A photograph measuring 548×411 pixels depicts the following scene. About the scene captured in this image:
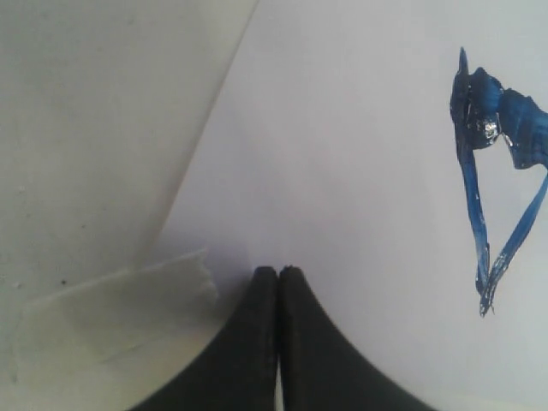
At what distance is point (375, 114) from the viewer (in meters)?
0.14

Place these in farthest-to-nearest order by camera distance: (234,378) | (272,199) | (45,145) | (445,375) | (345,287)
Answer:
(445,375) → (345,287) → (272,199) → (45,145) → (234,378)

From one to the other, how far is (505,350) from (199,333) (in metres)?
0.17

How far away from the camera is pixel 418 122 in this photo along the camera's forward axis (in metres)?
0.15

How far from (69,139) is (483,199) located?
16.1 cm

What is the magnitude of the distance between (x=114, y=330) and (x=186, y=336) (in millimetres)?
20

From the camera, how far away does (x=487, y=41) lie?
167 mm

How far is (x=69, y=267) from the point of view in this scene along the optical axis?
91 millimetres

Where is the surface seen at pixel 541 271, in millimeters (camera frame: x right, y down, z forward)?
(138, 44, 219)

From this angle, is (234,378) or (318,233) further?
(318,233)

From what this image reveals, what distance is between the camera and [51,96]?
0.09 meters

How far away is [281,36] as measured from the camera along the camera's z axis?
0.12m

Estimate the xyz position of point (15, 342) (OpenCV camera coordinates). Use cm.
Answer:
(-5.4, 3.3, 9.0)

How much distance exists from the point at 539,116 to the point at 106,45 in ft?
0.62

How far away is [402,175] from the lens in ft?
0.49

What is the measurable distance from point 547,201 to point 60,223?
0.718 ft

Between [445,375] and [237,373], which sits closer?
[237,373]

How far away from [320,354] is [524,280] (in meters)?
0.18

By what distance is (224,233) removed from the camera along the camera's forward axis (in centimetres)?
11.5

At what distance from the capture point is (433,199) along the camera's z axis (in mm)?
162

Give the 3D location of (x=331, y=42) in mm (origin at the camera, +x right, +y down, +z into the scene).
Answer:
(18, -43, 126)

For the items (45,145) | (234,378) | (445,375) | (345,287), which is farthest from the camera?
(445,375)

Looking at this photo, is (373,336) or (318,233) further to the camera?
(373,336)
